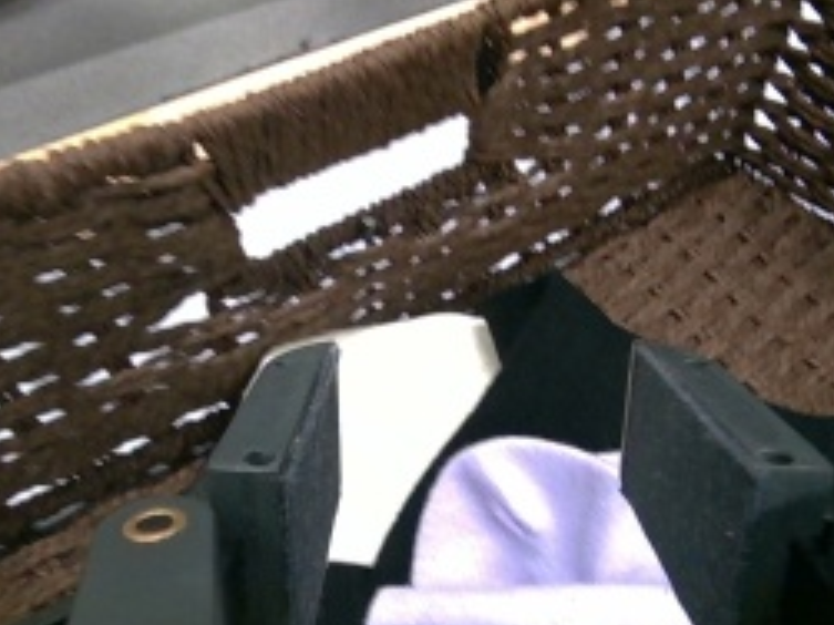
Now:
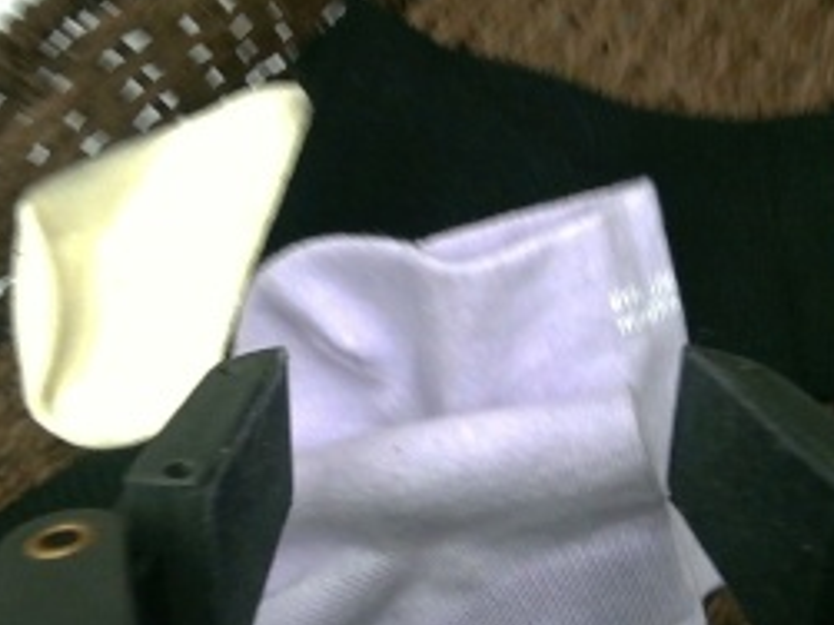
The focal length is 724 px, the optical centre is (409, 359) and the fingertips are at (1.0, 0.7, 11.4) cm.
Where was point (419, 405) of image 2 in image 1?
[571, 574]
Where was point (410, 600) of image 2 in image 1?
out of view
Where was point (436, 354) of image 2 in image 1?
[600, 536]
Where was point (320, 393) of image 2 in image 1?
[488, 551]
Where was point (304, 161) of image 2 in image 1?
[500, 379]
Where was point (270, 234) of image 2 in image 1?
[467, 427]
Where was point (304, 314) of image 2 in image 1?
[492, 487]
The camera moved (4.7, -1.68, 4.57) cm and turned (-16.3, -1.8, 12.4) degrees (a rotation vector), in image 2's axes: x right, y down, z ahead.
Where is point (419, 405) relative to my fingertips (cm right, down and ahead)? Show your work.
Match in image 1: (571, 574)
Lens distortion: small
With the camera's turn undone = (571, 574) rotated by (16.3, 1.8, -12.4) degrees = (608, 324)
Parallax in x = 608 - 419 = 189 px
Pixels from centre = 608 - 409 = 199 px
Depth = (focal length * move right - pixels from centre * move ahead) / parallax = (724 * 4.7 - 199 * 4.57) / 189 = (3402.8 - 909.43) / 189 = 2493.37 / 189 = 13.2 cm
Right of the camera = (x - centre x) * depth / focal length = (419 - 409) * 13.2 / 724 = 0.2 cm
Down from the camera = (y - centre y) * depth / focal length = (405 - 359) * 13.2 / 724 = 0.8 cm
Offset = (right, down, depth) - fingertips = (0.2, 0.8, 13.2) - (1.0, 0.7, 11.4) = (-0.8, 0.1, 1.8) cm
Would the fingertips close on that exact spot? no
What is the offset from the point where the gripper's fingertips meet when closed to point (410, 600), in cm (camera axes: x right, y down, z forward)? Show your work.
Match in image 1: out of view, so can't triangulate
Estimated depth: about 12.4 cm
Right of the camera = (x - centre x) * depth / focal length = (410 - 409) * 12.4 / 724 = 0.0 cm
Down from the camera = (y - centre y) * depth / focal length = (600 - 359) * 12.4 / 724 = 4.1 cm
Offset = (right, down, depth) - fingertips = (0.0, 4.1, 12.4) - (1.0, 0.7, 11.4) = (-1.0, 3.4, 1.0) cm
Would the fingertips close on that exact spot? no
